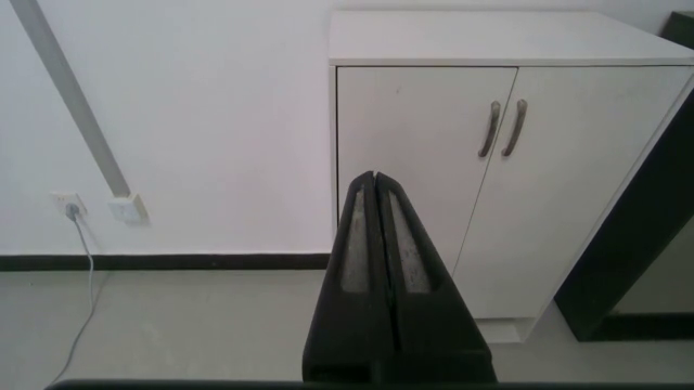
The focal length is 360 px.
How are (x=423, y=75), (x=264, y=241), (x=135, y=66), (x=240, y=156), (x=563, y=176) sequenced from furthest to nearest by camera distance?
(x=264, y=241) > (x=240, y=156) > (x=135, y=66) > (x=563, y=176) > (x=423, y=75)

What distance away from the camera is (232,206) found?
3.628 ft

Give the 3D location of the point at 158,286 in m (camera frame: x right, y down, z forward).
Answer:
(-0.649, 0.308, 1.231)

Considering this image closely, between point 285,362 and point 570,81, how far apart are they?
0.993 metres

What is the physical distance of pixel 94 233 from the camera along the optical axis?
1169 millimetres

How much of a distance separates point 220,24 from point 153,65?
0.196 meters

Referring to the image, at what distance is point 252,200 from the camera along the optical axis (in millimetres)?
1091

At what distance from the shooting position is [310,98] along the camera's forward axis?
2.888ft

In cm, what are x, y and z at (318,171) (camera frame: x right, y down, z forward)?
(-7.5, -7.9, 102.6)

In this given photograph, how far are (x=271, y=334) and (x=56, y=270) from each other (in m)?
0.850

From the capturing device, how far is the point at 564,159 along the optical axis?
642mm

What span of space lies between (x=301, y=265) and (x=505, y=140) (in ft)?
2.835

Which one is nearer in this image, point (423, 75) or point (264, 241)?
point (423, 75)

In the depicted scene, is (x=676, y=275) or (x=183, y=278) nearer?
(x=676, y=275)

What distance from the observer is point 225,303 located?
1.184m

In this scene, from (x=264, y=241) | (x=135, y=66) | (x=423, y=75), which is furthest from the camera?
(x=264, y=241)

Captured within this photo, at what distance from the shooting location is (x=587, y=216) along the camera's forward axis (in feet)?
2.400

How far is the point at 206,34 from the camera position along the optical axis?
782mm

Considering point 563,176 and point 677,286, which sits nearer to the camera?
point 563,176

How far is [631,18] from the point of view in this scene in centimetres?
79.4

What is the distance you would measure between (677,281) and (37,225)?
1.900 m

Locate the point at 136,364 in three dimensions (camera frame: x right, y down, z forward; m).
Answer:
(-0.617, 0.493, 1.038)

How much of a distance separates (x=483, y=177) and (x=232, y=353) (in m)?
0.886
